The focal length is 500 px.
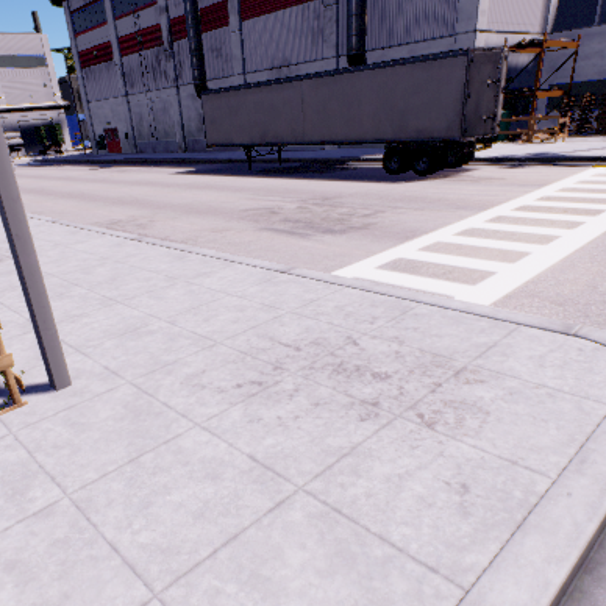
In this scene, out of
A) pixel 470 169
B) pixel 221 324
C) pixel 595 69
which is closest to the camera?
pixel 221 324

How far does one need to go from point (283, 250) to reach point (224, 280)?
114 inches

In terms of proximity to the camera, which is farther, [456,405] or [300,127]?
[300,127]

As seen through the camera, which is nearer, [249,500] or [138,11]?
[249,500]

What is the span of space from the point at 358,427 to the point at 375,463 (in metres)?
0.49

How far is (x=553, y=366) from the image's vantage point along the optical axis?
5173 mm

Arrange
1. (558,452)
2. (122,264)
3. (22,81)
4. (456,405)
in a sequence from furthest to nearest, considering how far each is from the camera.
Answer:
(22,81) > (122,264) > (456,405) > (558,452)

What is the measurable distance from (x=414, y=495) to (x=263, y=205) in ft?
46.1

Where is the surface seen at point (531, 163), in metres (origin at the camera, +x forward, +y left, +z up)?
(20.66, -8.46, 5.12)

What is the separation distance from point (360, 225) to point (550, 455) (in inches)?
373

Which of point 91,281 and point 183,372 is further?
point 91,281

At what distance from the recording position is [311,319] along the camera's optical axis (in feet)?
21.6

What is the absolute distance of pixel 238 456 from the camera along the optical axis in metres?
3.91

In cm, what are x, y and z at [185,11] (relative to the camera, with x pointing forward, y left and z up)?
(3507, 818, 1948)

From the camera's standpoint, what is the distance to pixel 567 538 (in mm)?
3095

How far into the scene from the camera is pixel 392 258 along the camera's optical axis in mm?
9980

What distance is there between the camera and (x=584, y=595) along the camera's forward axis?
2.96 metres

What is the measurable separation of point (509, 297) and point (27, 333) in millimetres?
6929

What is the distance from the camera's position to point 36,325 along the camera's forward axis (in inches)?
187

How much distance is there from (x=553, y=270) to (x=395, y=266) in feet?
8.14

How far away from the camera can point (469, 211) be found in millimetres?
13538

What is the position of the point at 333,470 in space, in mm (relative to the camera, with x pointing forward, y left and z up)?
(3733, -219, -1283)

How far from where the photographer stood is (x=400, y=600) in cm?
270
